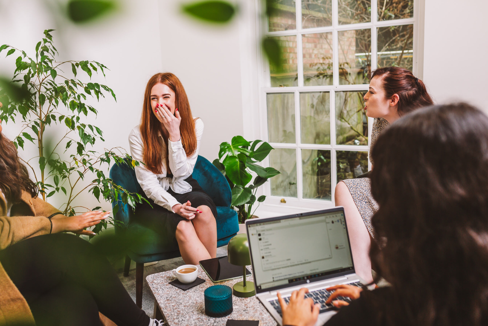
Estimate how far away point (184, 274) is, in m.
1.421
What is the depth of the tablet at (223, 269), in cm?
153.9
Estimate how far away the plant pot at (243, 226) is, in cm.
253.9
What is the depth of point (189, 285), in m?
1.436
